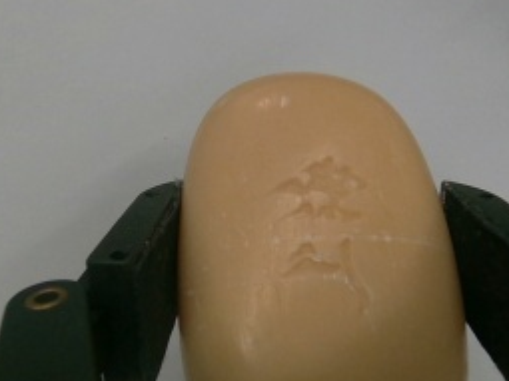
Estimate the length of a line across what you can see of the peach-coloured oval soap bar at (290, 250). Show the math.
Physical size ≈ 5.2 cm
Edges: (180, 250), (450, 250)
Apparent size = 450 - 180 = 270 px
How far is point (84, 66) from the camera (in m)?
0.203
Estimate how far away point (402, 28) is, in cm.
22.3
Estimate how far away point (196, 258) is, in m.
0.080
